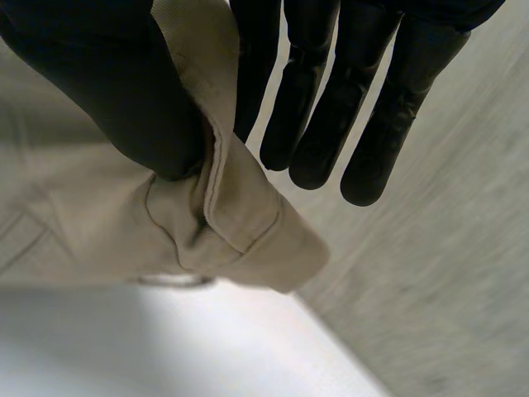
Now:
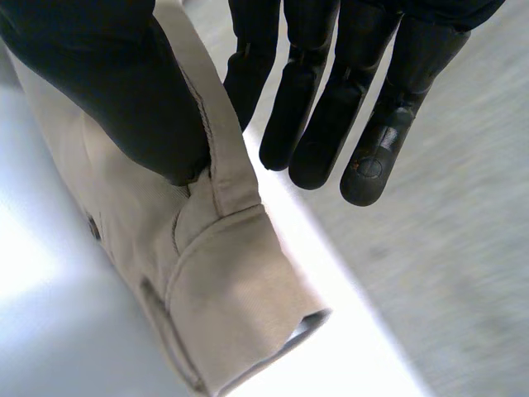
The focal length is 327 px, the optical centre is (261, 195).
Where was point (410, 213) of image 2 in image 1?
[458, 326]
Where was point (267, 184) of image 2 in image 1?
[285, 317]
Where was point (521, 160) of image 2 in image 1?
out of view
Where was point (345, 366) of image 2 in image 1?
out of view
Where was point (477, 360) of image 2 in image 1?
out of view
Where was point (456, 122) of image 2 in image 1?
[475, 213]
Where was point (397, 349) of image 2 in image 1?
out of view
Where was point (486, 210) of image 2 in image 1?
out of view
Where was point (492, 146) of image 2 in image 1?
[526, 233]
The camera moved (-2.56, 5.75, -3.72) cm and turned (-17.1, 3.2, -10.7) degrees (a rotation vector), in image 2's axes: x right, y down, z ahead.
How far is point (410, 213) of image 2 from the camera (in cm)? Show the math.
Same point in image 1: (458, 326)
Lens distortion: small
With the camera's turn undone = (458, 326) rotated by (17.1, -3.2, 10.7) degrees = (403, 249)
Parallax in y = 249 - 213 = 36 px
Pixels from centre = 249 - 195 = 54 px
Depth = (focal length * move down - pixels from centre * move ahead) / parallax = (327 * 5.75 - 54 * (-3.72)) / 36 = (1880.25 - (-200.88)) / 36 = 2081.13 / 36 = 57.8 cm
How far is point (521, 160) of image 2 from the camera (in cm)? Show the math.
Same point in image 1: out of view, so can't triangulate
Estimated depth: about 49.0 cm
